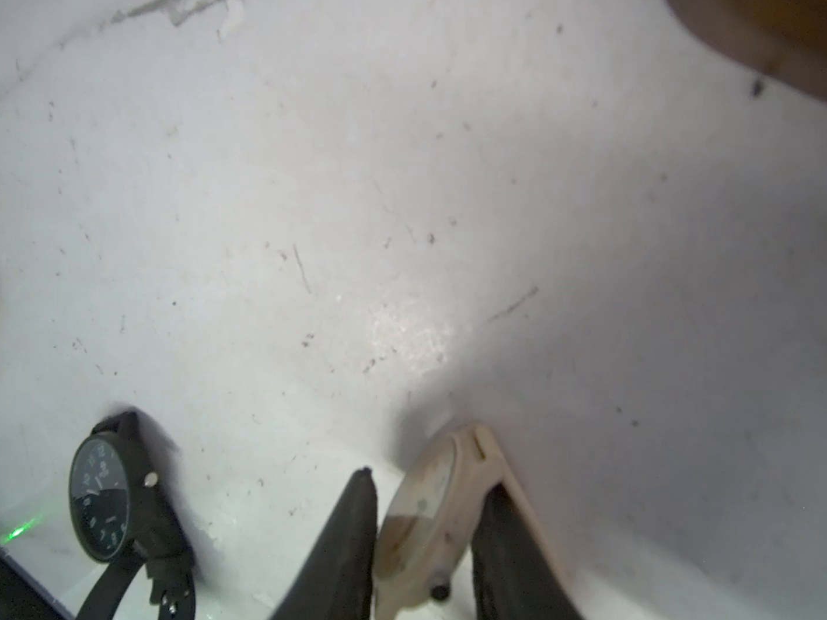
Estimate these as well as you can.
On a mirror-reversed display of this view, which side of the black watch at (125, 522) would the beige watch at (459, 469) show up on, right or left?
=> left
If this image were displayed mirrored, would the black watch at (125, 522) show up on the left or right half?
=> right
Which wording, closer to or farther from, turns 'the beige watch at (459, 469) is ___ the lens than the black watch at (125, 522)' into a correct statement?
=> closer to
